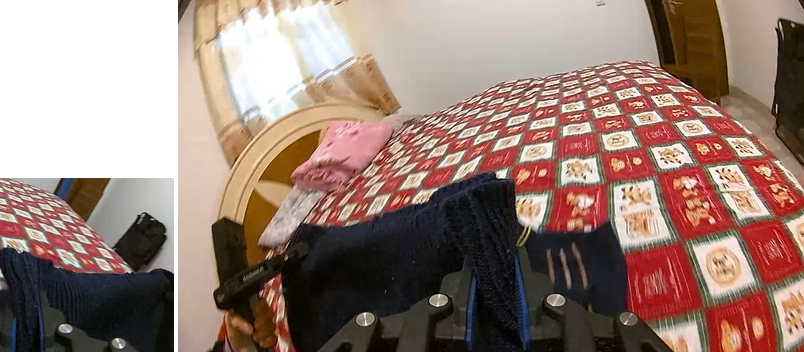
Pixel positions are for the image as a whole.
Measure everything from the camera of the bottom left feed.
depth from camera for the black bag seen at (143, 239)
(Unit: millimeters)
Its depth is about 2216mm.
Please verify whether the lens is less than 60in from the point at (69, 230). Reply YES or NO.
YES
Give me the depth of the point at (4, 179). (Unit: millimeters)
About 1072mm from the camera.
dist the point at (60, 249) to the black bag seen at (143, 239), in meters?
I get 1.844m.
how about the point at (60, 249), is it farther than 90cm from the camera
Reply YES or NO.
NO
